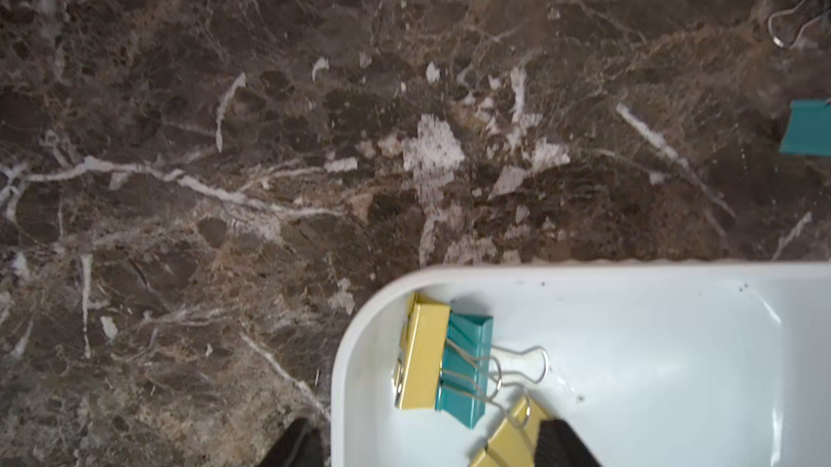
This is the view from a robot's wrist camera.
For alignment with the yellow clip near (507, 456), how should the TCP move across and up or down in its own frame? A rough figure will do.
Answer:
right by 41 mm / down by 128 mm
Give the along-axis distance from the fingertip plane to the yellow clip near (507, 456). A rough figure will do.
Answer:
82 mm
